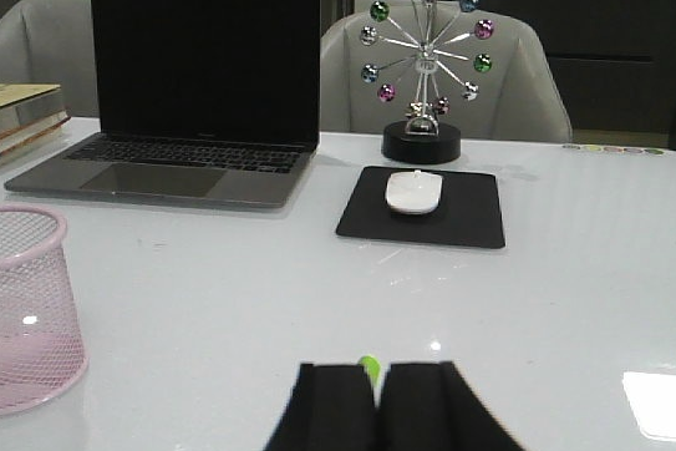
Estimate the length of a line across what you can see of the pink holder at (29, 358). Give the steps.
Physical span ≈ 12.4 cm
Edges: (29, 206), (29, 406)
Span in the image = 406 - 206 = 200 px
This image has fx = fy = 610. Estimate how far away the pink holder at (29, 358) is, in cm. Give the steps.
Distance = focal length · physical span / span in the image = 610 · 12.4 / 200 = 37.8 cm
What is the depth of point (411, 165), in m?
0.785
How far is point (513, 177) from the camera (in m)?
0.750
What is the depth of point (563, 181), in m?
0.742
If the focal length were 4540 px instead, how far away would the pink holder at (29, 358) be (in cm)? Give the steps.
Distance = focal length · physical span / span in the image = 4540 · 12.4 / 200 = 281.5 cm
